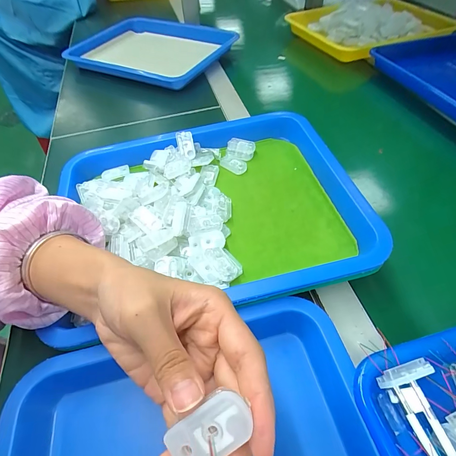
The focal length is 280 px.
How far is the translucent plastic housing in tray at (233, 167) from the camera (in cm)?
38.2
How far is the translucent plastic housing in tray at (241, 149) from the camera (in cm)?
39.2
